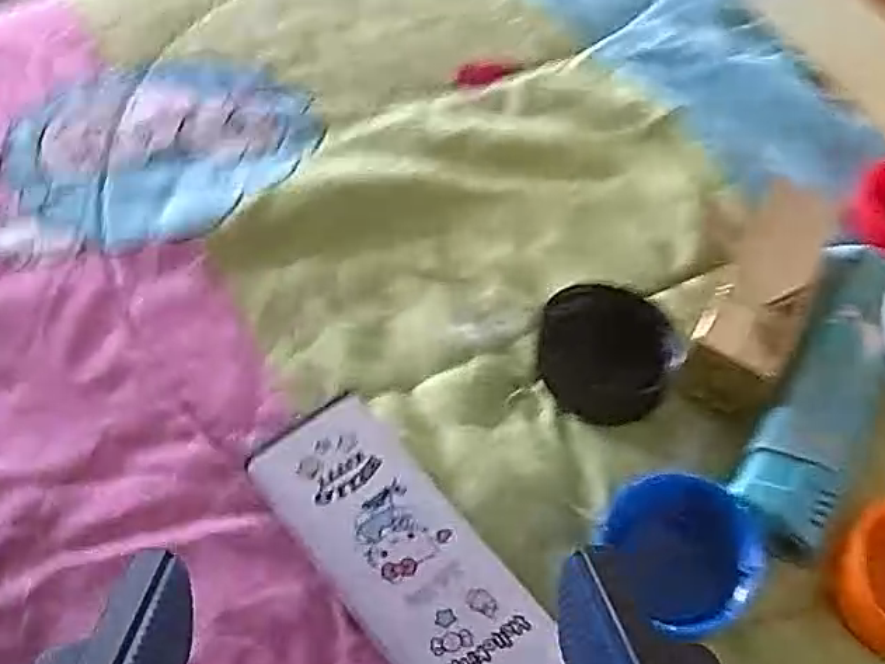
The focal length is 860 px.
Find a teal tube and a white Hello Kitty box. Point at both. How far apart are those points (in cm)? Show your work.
Teal tube: at (819, 403), depth: about 16.1 cm
White Hello Kitty box: at (427, 600), depth: about 14.0 cm
Offset across the image: about 8.8 cm
Depth offset = 16.1 - 14.0 = 2.1 cm
Straight-line distance = sqrt(offset across the image^2 + depth offset^2) = sqrt(8.8^2 + 2.1^2) = 9.0 cm
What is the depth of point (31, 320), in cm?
18.2
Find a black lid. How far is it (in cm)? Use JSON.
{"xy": [605, 354], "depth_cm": 17.4}
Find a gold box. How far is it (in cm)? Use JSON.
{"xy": [756, 319], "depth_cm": 16.8}
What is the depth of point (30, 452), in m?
0.163
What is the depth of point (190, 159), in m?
0.212
